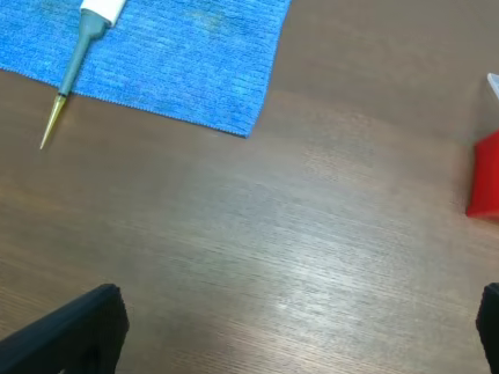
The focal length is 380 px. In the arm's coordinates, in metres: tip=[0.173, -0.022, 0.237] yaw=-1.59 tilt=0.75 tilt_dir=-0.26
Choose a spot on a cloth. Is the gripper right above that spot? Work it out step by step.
Cloth: at (178, 64)
Where the gripper would land: (249, 279)
Offset right in the image: about -0.079 m
Offset up in the image: about 0.199 m
Image right, in the arm's axes = (cos(yaw), sin(yaw)) = (cos(-1.59), sin(-1.59)) = (-0.019, -1.000)
Image up, in the arm's axes = (-sin(yaw), cos(yaw)) = (1.000, -0.019)
Move = offset right * image right + offset up * image up = -0.079 * (-0.019, -1.000) + 0.199 * (1.000, -0.019) = (0.201, 0.075) m
Goal = tip + move = (0.173, -0.022) + (0.201, 0.075) = (0.374, 0.053) m
Length of the move = sqrt(0.201^2 + 0.075^2) = 0.215 m
Lined up (within 0.02 m)? 0.215 >= 0.02, so no
